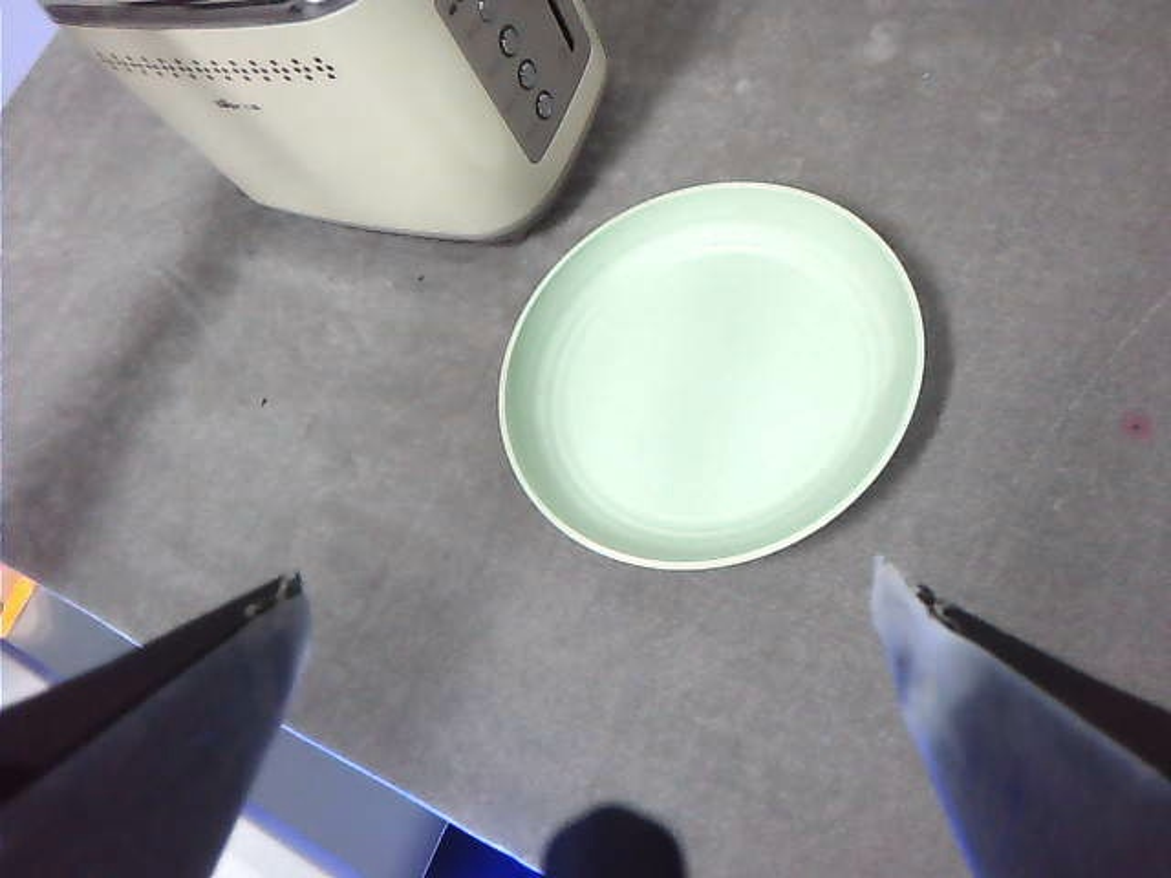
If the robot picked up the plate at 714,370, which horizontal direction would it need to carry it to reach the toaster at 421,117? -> left
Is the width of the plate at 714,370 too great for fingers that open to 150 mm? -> yes
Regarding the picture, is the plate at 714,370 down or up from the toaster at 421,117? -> down
